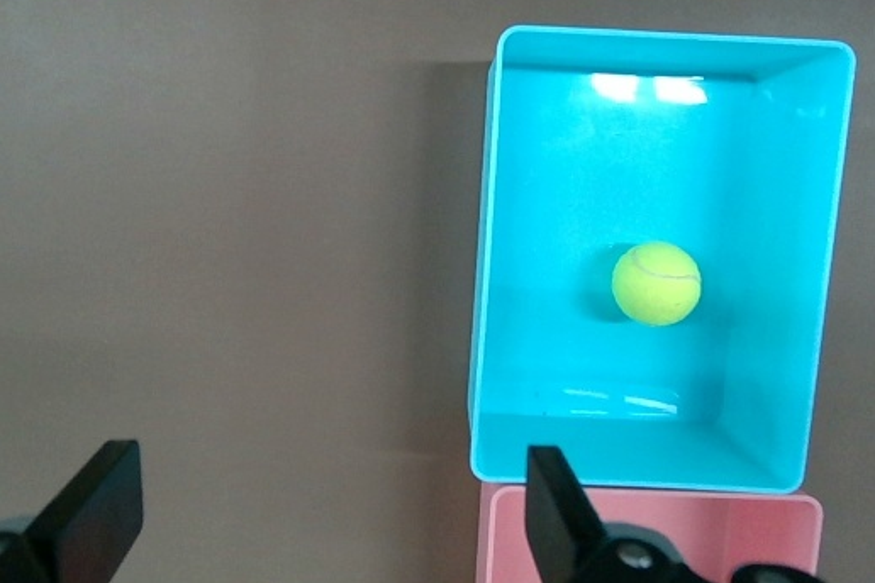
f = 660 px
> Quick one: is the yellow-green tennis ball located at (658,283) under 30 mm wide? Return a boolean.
False
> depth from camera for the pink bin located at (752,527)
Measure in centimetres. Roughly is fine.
54
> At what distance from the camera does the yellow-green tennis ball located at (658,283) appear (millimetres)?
495
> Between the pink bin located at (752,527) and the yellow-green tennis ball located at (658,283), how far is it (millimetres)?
235
